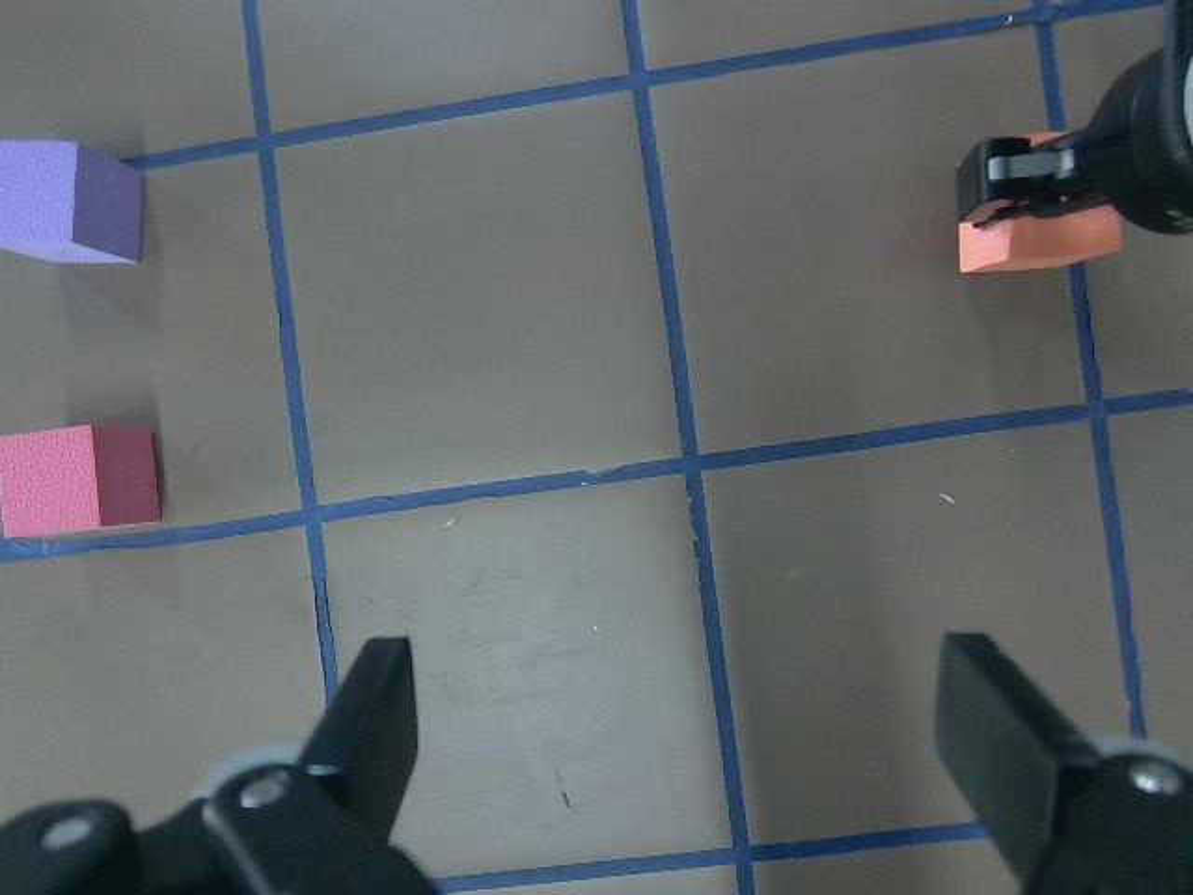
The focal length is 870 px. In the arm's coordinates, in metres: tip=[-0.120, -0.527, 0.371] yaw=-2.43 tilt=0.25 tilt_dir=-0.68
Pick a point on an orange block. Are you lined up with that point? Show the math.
Orange block: pixel (1026, 243)
Spot straight below the gripper: (674, 529)
Gap right in the image ≈ 0.184 m
Gap up in the image ≈ 0.149 m
Image right, in the arm's axes = (cos(yaw), sin(yaw)) = (cos(-2.43), sin(-2.43)) = (-0.757, -0.653)
Image up, in the arm's axes = (-sin(yaw), cos(yaw)) = (0.653, -0.757)
Move = gap right × image right + gap up × image up = 0.184 × (-0.757, -0.653) + 0.149 × (0.653, -0.757) = (-0.042, -0.233) m
Target = tip + move = (-0.120, -0.527) + (-0.042, -0.233) = (-0.162, -0.760) m
Distance to move = √((-0.042)² + (-0.233)²) = 0.237 m
Lined up (within 0.02 m)? 0.237 ≥ 0.02, so no
